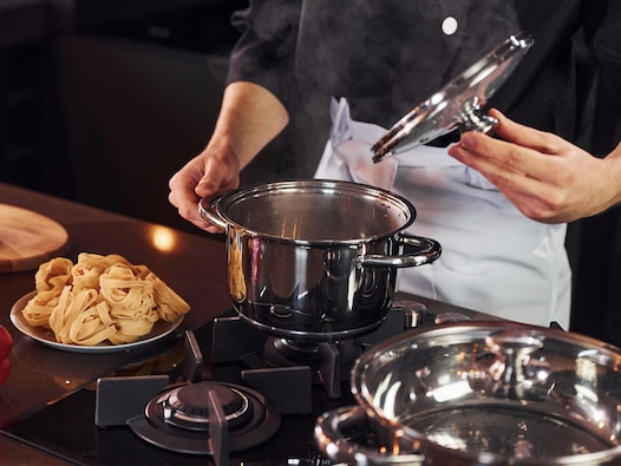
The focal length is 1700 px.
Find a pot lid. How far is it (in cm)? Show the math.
Location: (456, 102)
Edges: (376, 162), (533, 43)
Size in the image = √((533 - 376)² + (162 - 43)²) = 197 px
Actual size ≈ 21.2 cm
Depth = focal length · actual size / size in the image = 1700 · 21.2 / 197 = 182.9 cm
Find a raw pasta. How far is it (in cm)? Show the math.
Location: (100, 300)
Edges: (31, 299), (189, 306)
Size in the image = √((189 - 31)² + (306 - 299)²) = 158 px
Actual size ≈ 18.5 cm
Depth = focal length · actual size / size in the image = 1700 · 18.5 / 158 = 199.1 cm
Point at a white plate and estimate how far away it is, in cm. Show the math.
Location: (77, 348)
Edges: (13, 325), (176, 328)
Size in the image = √((176 - 13)² + (328 - 325)²) = 163 px
Actual size ≈ 19.2 cm
Depth = focal length · actual size / size in the image = 1700 · 19.2 / 163 = 200.2 cm
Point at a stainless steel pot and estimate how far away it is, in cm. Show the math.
Location: (315, 254)
Edges: (228, 249), (436, 258)
Size in the image = √((436 - 228)² + (258 - 249)²) = 208 px
Actual size ≈ 22.6 cm
Depth = focal length · actual size / size in the image = 1700 · 22.6 / 208 = 184.7 cm
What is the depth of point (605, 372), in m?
1.64
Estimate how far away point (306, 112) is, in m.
2.71
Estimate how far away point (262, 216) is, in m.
2.00
